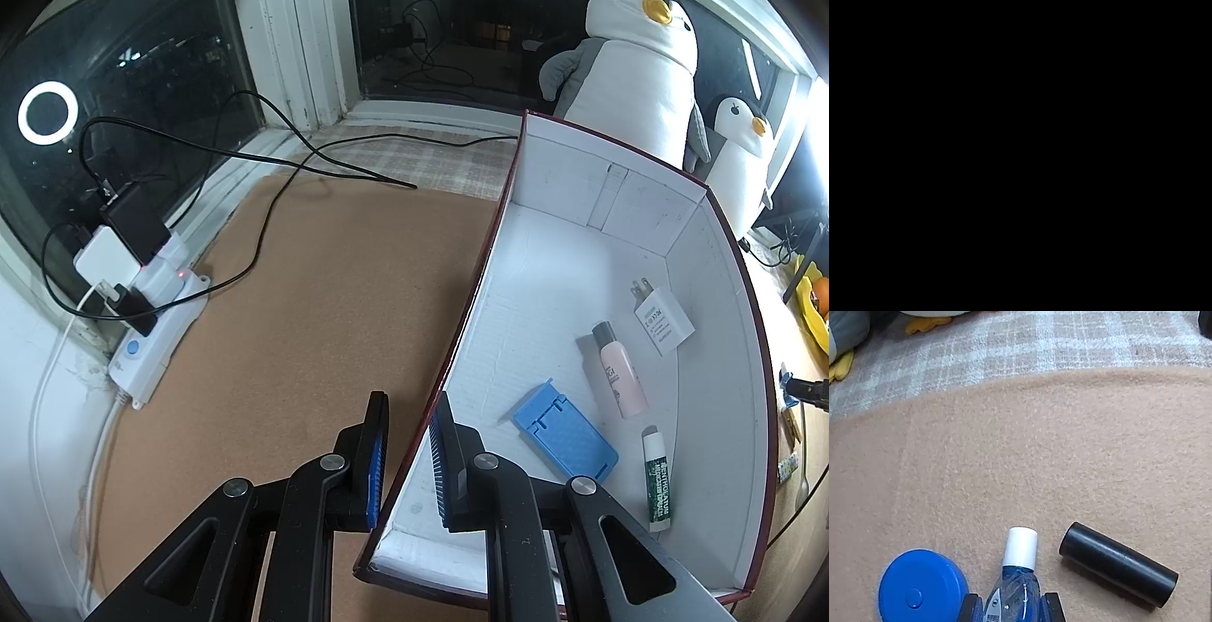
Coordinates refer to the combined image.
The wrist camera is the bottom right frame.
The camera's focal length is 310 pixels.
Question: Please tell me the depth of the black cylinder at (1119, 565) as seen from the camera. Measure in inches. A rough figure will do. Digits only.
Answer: 5

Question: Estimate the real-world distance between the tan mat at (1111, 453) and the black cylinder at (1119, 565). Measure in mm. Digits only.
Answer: 60

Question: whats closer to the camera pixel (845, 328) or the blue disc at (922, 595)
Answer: blue disc at (922, 595)

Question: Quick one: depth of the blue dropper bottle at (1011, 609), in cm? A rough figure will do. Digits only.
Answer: 11

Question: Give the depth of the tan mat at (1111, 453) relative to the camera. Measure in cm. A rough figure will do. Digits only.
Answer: 16

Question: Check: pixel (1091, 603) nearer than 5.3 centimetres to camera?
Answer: No

